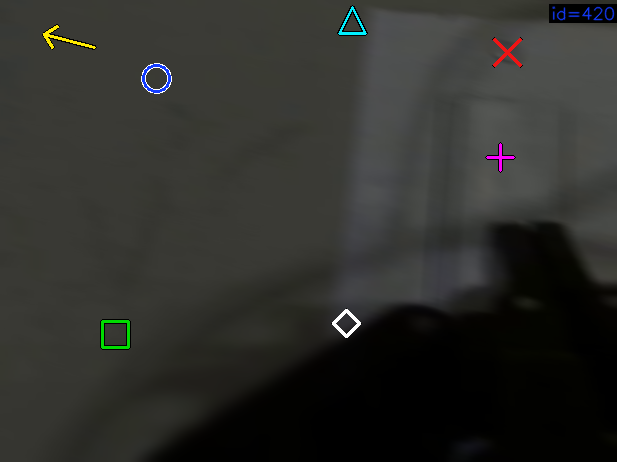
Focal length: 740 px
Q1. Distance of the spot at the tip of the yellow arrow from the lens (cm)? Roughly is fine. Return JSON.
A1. {"result_cm": 22}

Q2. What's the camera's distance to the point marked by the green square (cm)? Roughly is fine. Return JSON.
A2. {"result_cm": 19}

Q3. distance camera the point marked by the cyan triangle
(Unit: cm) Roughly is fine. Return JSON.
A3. {"result_cm": 21}

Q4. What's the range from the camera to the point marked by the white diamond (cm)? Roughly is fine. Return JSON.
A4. {"result_cm": 19}

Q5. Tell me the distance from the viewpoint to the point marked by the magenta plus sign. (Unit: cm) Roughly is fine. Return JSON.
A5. {"result_cm": 19}

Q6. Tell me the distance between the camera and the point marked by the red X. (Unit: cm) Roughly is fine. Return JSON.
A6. {"result_cm": 20}

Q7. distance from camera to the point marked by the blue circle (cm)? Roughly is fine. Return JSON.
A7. {"result_cm": 21}

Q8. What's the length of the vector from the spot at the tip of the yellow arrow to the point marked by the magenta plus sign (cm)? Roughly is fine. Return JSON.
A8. {"result_cm": 13}

